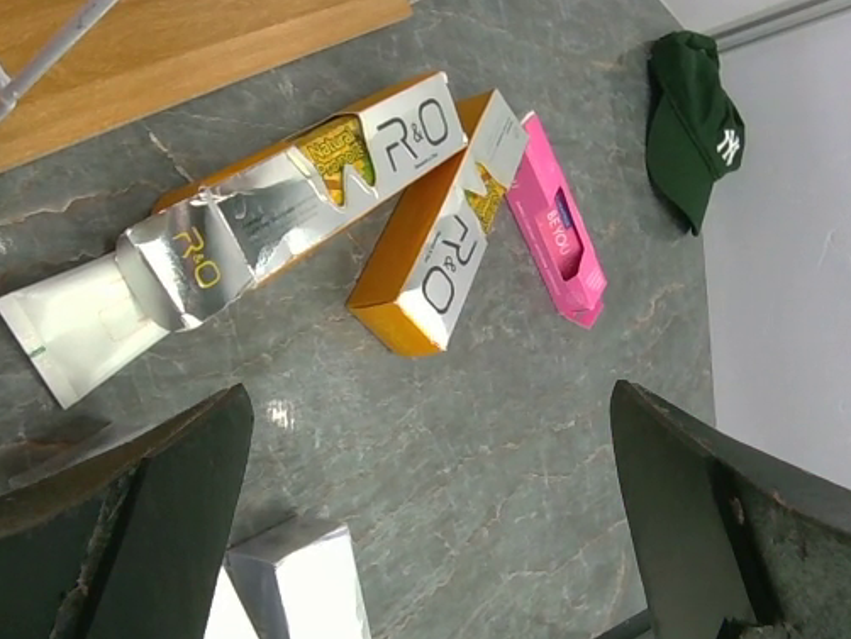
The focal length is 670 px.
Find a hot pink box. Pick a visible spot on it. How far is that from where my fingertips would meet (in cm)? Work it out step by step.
Where the fingertips would meet: at (429, 401), depth ≈ 14.9 cm
Hot pink box: at (541, 200), depth ≈ 50.4 cm
Ahead = object depth − fingertip depth = 50.4 − 14.9 = 35.5 cm
Right of the fingertips ≈ 8.1 cm
Down from the fingertips ≈ -10.7 cm
Distance = √(ahead² + right² + down²) = √(35.5² + 8.1² + (-10.7)²) = 38.0 cm
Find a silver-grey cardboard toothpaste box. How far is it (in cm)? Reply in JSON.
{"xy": [294, 573], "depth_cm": 29.2}
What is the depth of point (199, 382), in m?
0.31
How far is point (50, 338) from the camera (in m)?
0.25
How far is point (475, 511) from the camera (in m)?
0.45
